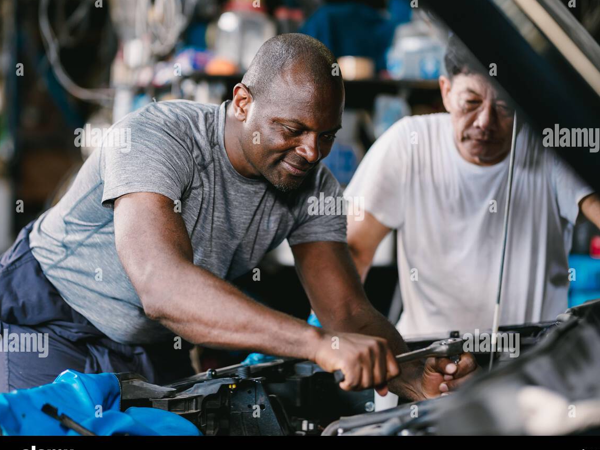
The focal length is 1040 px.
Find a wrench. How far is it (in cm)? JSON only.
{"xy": [424, 353], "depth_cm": 158.9}
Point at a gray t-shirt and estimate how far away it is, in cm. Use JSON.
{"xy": [180, 177], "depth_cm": 173.8}
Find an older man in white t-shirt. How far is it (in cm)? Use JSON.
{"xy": [470, 211], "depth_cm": 225.7}
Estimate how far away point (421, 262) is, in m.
2.253
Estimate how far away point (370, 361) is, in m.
1.455
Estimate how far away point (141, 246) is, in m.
1.581
